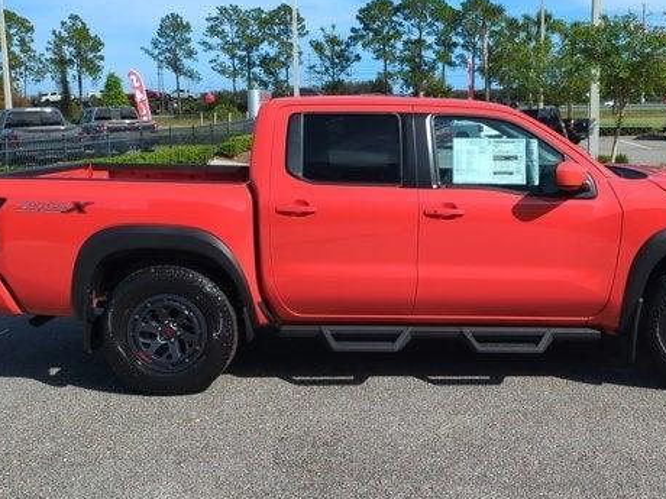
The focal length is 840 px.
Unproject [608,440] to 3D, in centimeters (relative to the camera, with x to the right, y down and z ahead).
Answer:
(141, 97, 423)

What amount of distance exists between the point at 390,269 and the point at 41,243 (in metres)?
2.04

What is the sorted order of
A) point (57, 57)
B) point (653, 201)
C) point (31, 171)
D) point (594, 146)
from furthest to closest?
point (57, 57) → point (594, 146) → point (31, 171) → point (653, 201)

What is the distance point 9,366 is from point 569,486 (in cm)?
378

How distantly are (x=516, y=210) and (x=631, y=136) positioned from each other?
41029mm

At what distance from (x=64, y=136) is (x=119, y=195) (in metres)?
17.5

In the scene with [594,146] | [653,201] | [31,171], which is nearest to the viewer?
[653,201]

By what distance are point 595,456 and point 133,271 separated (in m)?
2.84

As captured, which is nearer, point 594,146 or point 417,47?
point 594,146

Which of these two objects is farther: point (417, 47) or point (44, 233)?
point (417, 47)

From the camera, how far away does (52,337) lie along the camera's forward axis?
639cm

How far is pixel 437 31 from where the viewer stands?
76601mm

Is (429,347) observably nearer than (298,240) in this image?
No

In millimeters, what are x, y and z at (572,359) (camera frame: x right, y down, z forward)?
(1614, 742, 5586)

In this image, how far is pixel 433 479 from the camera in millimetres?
3874

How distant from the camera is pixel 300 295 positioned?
4.93 m

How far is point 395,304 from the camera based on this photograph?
4.90 m

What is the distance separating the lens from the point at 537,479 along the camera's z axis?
384 cm

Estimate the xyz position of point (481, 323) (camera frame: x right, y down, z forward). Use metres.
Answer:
(0.88, 0.44, 4.96)

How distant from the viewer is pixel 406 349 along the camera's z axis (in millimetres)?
5918

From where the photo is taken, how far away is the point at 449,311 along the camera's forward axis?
16.1ft

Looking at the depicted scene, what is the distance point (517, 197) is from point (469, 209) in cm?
29

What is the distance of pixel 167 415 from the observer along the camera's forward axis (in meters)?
4.76
